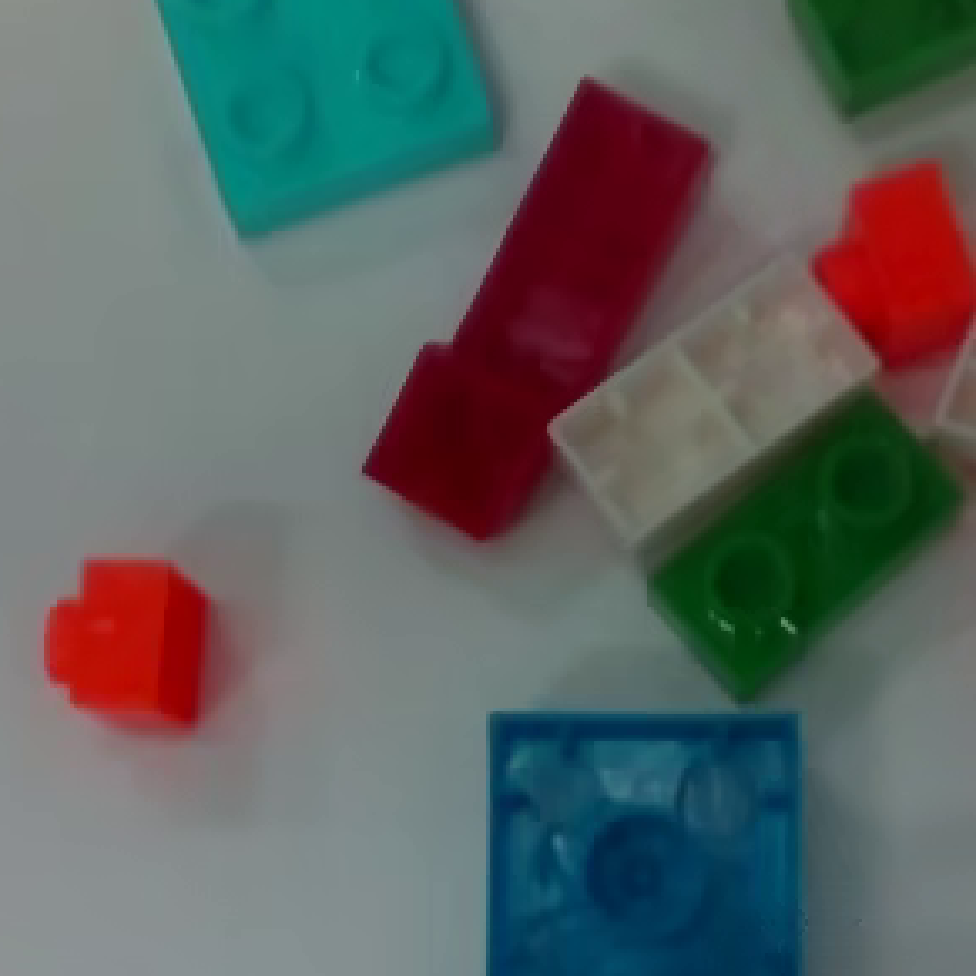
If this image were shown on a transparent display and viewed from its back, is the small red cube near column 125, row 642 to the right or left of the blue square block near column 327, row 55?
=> Right
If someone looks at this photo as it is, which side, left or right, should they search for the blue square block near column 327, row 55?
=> Left
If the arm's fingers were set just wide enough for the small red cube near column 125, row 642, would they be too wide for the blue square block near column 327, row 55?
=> No
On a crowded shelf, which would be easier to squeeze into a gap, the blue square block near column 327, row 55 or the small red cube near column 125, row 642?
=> The small red cube
